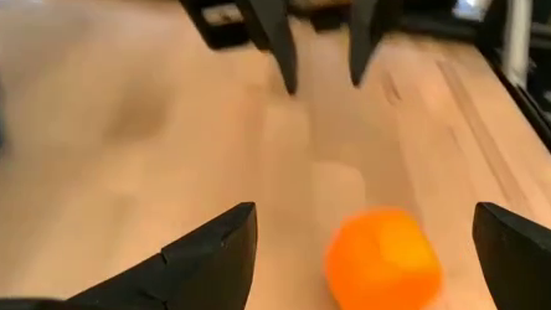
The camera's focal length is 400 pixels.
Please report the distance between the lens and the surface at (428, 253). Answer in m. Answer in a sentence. The surface at (428, 253) is at a depth of 0.238 m.
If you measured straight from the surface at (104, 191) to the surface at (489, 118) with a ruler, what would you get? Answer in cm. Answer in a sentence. The distance from the surface at (104, 191) to the surface at (489, 118) is 43.2 cm.
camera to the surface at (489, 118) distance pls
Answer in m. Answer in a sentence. The camera sees the surface at (489, 118) at a depth of 0.475 m.
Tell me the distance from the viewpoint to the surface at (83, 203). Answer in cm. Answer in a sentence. From where the picture was taken, the surface at (83, 203) is about 31.8 cm away.
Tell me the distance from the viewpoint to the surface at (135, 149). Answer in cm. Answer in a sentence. The camera sees the surface at (135, 149) at a depth of 36.7 cm.
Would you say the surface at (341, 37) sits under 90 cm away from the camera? Yep.
